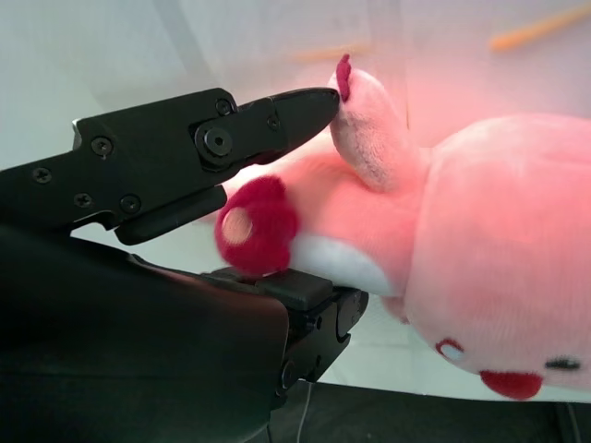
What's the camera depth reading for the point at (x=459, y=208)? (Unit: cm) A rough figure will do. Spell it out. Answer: eleven centimetres
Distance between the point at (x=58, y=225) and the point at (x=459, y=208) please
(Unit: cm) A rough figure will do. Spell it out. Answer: ten centimetres
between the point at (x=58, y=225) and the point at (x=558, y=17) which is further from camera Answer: the point at (x=558, y=17)
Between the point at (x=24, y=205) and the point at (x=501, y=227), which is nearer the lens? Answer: the point at (x=24, y=205)
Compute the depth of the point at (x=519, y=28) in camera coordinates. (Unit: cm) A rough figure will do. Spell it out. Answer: thirteen centimetres
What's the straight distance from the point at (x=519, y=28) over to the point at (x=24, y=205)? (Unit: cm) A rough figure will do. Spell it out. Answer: sixteen centimetres
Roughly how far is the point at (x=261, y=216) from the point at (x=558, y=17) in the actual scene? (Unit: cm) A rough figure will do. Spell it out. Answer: thirteen centimetres
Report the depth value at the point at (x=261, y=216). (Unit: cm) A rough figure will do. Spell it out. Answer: twelve centimetres
